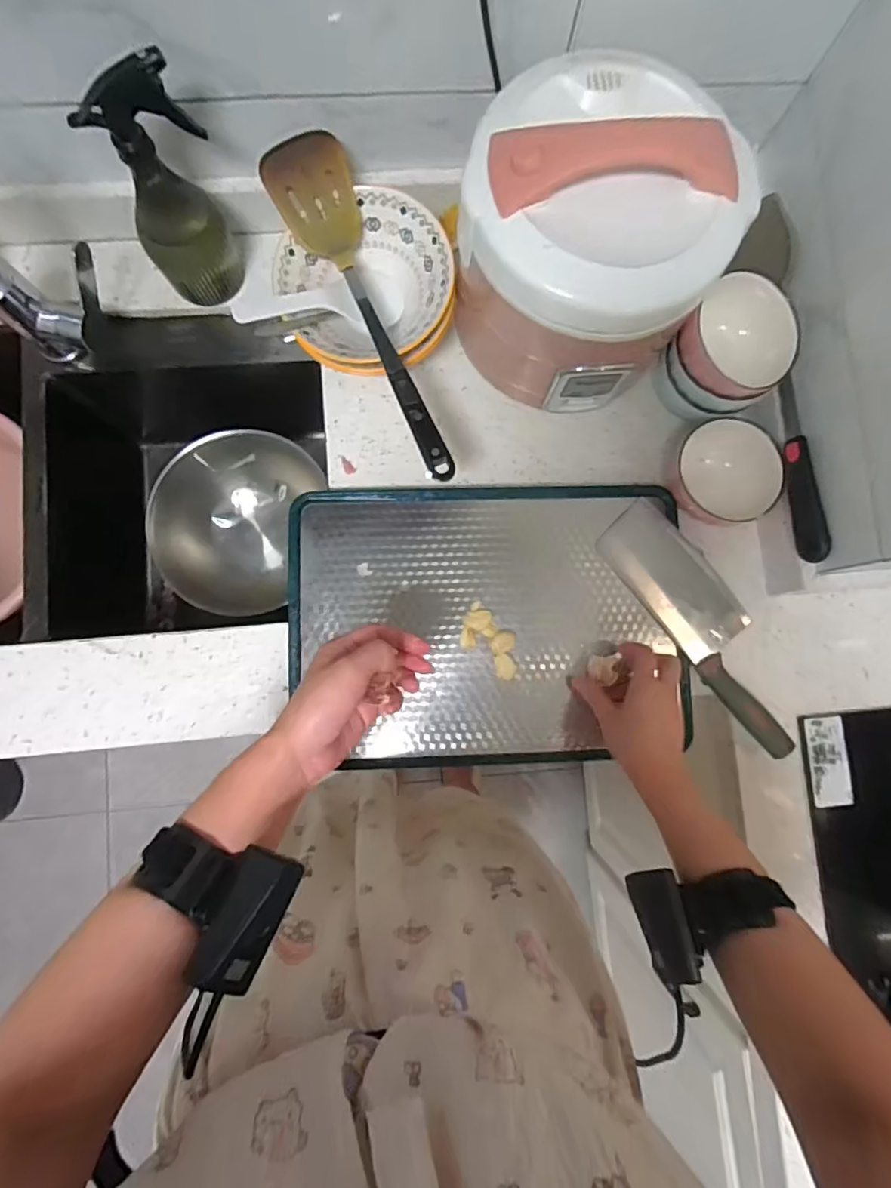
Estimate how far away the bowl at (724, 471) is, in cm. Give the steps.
Endpoints: (664, 471), (783, 471)
Actual size ≈ 13.2 cm
Size in pixels = 783 - 664 = 119 px
Focal length ≈ 540 px
Depth = focal length · actual size / size in pixels = 540 · 13.2 / 119 = 59.9 cm
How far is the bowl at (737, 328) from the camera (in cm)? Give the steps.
Endpoints: (737, 272), (737, 401)
Actual size ≈ 12.7 cm
Size in pixels = 401 - 272 = 129 px
Depth = focal length · actual size / size in pixels = 540 · 12.7 / 129 = 53.2 cm
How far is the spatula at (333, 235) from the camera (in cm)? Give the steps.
Endpoints: (287, 139), (453, 474)
Actual size ≈ 36.0 cm
Size in pixels = √((453 - 287)² + (474 - 139)²) = 374 px
Depth = focal length · actual size / size in pixels = 540 · 36.0 / 374 = 52.0 cm
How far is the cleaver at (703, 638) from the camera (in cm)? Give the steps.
Endpoints: (612, 522), (795, 748)
Actual size ≈ 32.1 cm
Size in pixels = √((795 - 612)² + (748 - 522)²) = 291 px
Depth = focal length · actual size / size in pixels = 540 · 32.1 / 291 = 59.6 cm
